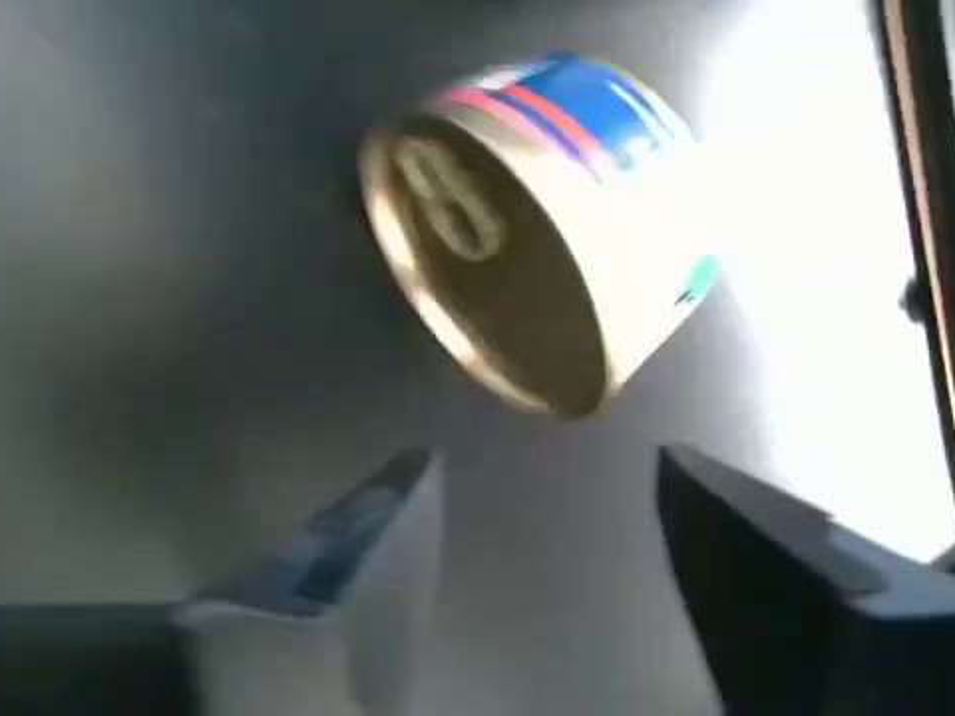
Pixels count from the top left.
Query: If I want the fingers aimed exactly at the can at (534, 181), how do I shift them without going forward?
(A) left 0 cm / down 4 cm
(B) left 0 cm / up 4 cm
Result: (B) left 0 cm / up 4 cm
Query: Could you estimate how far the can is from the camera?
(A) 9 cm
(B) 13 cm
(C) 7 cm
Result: (B) 13 cm
